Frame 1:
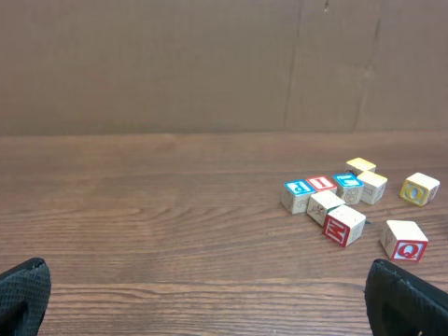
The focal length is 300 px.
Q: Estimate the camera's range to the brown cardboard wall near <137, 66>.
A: 56.7 centimetres.
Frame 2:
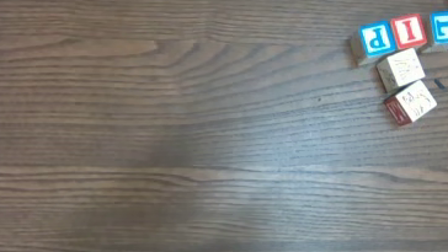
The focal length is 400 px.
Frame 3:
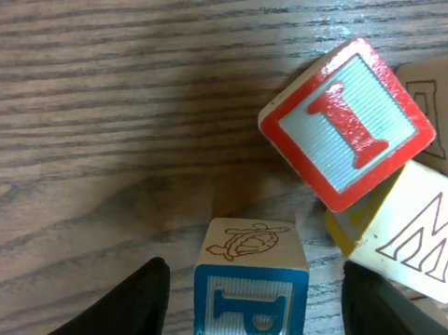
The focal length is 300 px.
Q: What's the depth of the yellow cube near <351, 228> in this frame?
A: 8.0 centimetres.
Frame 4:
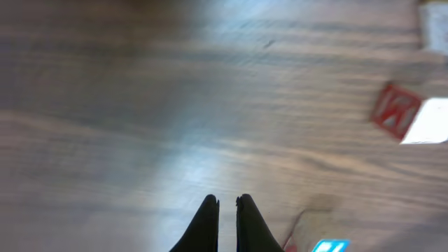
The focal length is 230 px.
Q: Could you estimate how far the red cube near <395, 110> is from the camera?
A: 14.3 centimetres.
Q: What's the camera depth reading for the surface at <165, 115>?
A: 14.1 centimetres.
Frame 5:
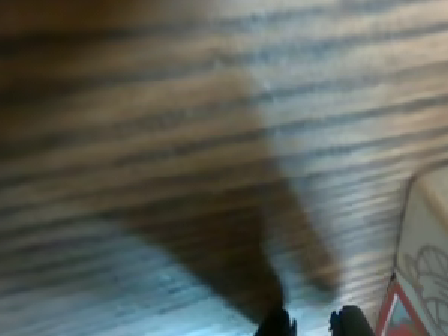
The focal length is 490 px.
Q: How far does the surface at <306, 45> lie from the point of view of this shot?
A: 5.3 centimetres.
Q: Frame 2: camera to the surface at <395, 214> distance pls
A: 37.4 centimetres.
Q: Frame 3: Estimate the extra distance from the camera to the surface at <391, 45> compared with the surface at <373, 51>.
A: 2.6 centimetres.
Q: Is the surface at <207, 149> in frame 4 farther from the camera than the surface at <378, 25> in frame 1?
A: No.
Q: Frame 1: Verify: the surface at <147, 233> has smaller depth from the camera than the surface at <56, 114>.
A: Yes.
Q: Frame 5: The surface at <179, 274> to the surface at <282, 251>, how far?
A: 1.7 centimetres.
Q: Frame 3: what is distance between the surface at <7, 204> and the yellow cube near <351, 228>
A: 11.9 centimetres.
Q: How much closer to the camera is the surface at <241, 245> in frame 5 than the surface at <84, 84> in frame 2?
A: 32.3 centimetres.
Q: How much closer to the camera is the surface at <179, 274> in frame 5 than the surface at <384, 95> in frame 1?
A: 54.3 centimetres.
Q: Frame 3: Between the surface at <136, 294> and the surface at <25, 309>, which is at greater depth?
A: The surface at <25, 309>.
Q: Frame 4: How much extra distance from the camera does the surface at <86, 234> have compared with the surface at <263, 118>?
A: 3.1 centimetres.
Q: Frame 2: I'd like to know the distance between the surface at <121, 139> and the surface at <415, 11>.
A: 32.3 centimetres.
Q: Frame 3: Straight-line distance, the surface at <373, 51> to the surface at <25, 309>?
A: 15.2 centimetres.
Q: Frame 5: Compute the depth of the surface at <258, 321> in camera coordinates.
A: 9.4 centimetres.
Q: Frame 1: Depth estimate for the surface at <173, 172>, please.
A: 48.4 centimetres.
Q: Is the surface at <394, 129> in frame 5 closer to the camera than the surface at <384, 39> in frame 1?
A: Yes.
